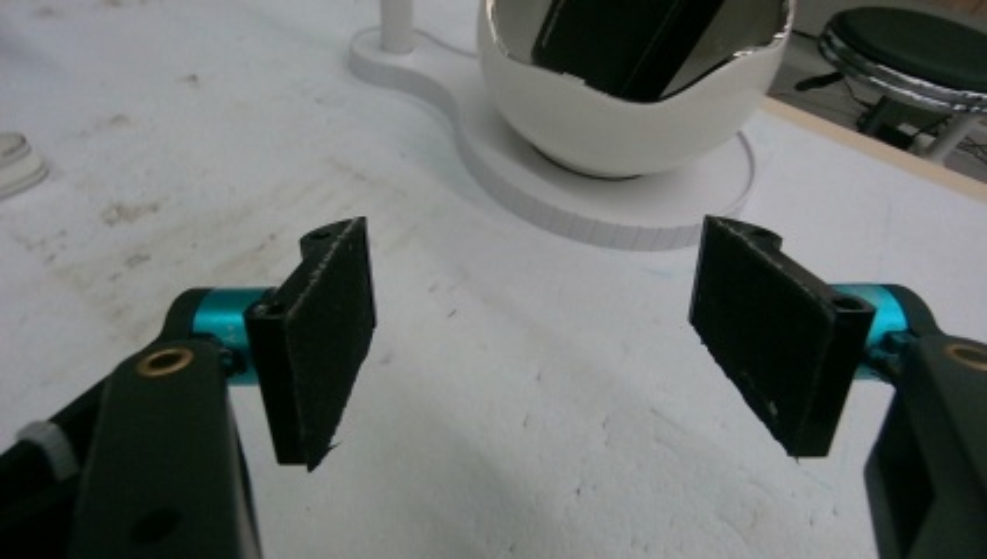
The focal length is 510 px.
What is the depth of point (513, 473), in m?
0.16
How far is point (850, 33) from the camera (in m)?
0.84
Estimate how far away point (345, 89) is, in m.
0.30
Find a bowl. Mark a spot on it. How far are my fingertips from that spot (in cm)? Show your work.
Where the fingertips would meet: pixel (533, 308), depth: about 11.2 cm
Bowl: pixel (629, 115), depth: about 19.3 cm
Ahead = object depth - fingertip depth = 19.3 - 11.2 = 8.1 cm
Right of the fingertips: about 4.3 cm
Down from the fingertips: about -6.9 cm
Distance = sqrt(ahead^2 + right^2 + down^2) = sqrt(8.1^2 + 4.3^2 + (-6.9)^2) = 11.5 cm
